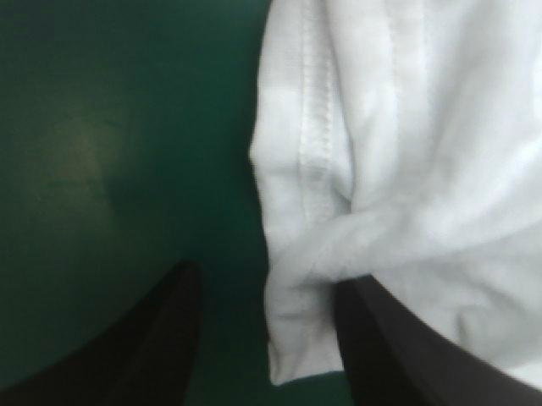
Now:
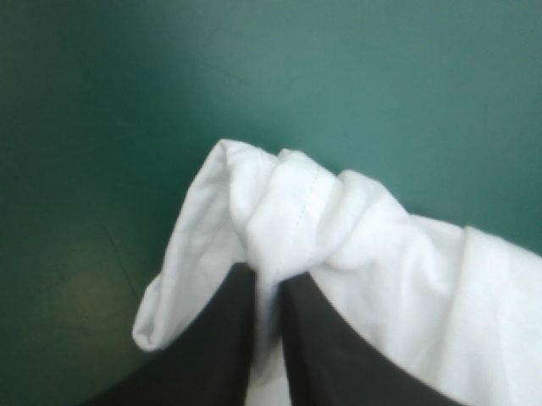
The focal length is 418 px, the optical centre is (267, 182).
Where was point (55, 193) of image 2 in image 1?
[23, 117]
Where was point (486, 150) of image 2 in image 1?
out of view
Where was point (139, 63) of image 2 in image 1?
out of view
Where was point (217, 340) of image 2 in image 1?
on the gripper
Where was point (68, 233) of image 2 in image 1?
[40, 173]
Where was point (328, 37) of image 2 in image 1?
out of view
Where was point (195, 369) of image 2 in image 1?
on the gripper
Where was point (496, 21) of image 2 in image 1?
out of view
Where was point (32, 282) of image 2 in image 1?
out of view
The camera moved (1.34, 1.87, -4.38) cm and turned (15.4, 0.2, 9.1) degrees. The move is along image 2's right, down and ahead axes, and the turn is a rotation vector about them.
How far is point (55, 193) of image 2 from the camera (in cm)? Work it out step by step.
Match in image 1: (23, 117)
Lens distortion: small
Without the rotation = (23, 117) rotated by (-15.4, -0.2, -9.1) degrees = (21, 270)
Parallax in y = 270 − 193 = 77 px
Pixels from centre = 270 − 182 = 88 px
Depth = (focal length × move down − pixels from centre × move ahead) / parallax = (418 × 1.87 − 88 × (-4.38)) / 77 = (781.66 − (-385.44)) / 77 = 1167.1 / 77 = 15.2 cm
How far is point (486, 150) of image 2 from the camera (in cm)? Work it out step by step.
Match in image 1: out of view, so can't triangulate
Depth ≈ 15.4 cm
